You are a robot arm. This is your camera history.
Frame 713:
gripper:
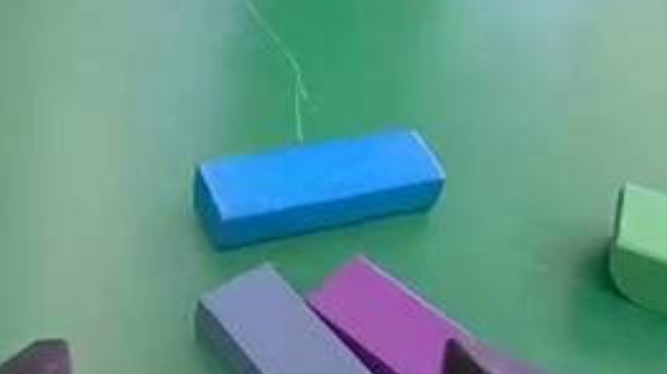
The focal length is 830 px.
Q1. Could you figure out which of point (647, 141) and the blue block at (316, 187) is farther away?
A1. point (647, 141)

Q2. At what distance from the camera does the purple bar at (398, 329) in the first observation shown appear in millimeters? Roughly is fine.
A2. 222

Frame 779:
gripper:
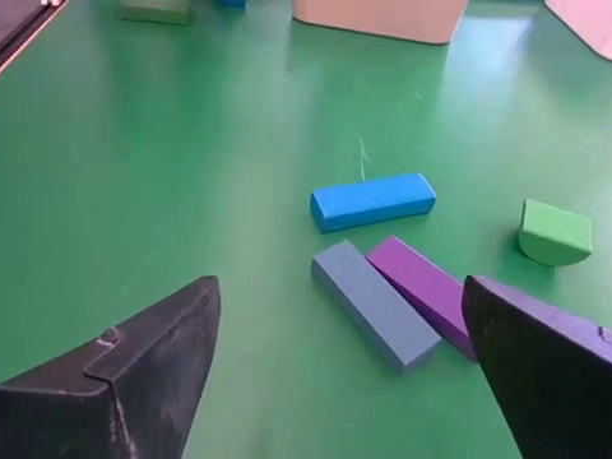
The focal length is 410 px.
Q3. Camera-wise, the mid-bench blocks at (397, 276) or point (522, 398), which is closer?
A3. point (522, 398)

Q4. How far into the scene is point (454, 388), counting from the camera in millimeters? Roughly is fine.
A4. 192

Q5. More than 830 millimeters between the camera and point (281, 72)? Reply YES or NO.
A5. NO

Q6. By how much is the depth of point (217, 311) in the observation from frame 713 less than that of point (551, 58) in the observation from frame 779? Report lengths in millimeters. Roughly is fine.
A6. 225

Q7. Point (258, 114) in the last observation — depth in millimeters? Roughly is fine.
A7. 335

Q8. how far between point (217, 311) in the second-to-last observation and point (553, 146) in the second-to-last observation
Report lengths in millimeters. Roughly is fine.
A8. 154

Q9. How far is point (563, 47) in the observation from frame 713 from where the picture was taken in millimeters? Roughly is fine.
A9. 365

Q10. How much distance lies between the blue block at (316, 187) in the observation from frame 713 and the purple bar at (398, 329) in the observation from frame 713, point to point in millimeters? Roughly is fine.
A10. 55

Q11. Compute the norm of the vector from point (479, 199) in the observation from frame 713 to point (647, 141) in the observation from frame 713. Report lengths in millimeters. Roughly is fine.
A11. 80

